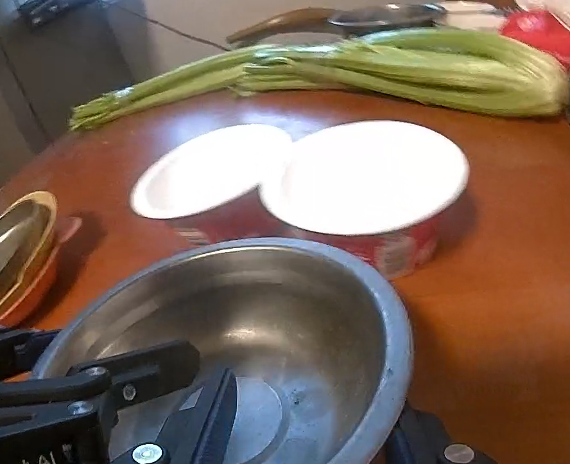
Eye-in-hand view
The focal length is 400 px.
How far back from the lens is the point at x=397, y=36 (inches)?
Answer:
15.0
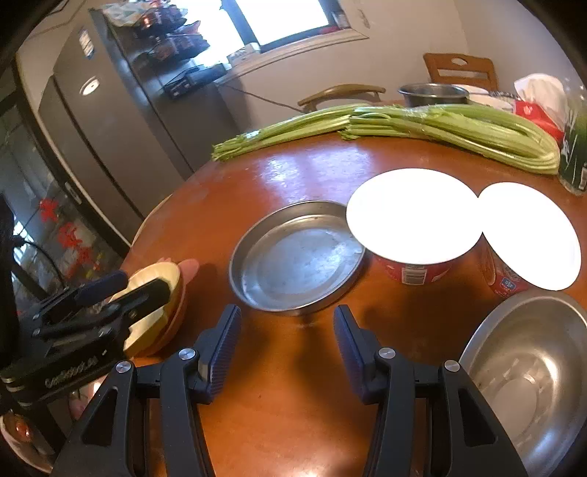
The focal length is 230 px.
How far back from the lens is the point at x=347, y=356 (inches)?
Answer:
3.5
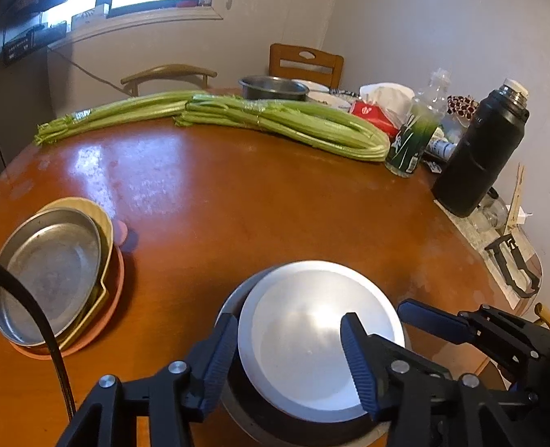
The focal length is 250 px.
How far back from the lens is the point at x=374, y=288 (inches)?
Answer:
6.5
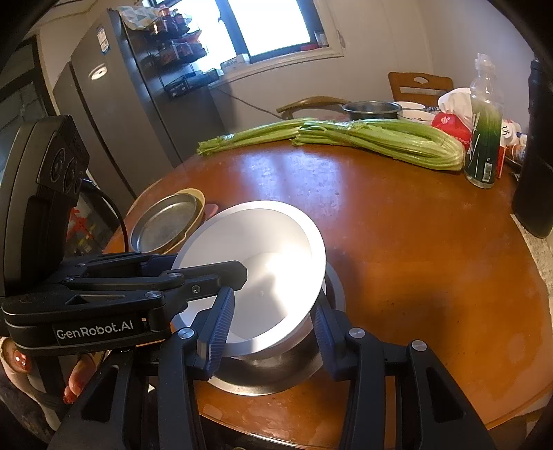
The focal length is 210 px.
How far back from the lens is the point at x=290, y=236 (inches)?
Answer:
6.0
